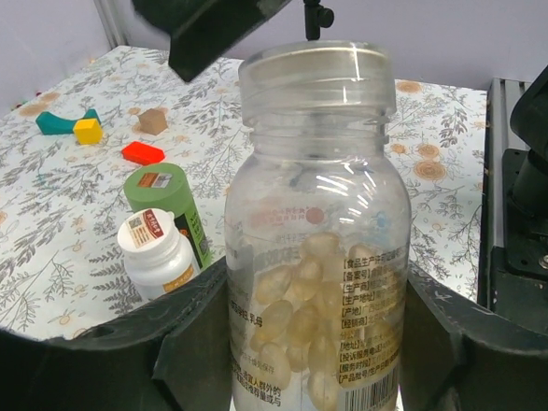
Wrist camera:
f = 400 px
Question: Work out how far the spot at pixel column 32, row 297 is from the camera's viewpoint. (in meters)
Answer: Somewhere near 0.402 meters.

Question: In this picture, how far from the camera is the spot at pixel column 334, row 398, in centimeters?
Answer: It's 9.6 centimeters away.

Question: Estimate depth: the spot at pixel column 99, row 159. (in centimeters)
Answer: That's 56.0 centimeters.

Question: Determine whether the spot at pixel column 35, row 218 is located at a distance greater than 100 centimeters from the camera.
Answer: no

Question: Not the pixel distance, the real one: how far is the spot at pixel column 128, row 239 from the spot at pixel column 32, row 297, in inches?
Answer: Straight line: 6.9 inches.

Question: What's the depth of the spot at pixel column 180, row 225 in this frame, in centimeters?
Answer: It's about 34.6 centimeters away.

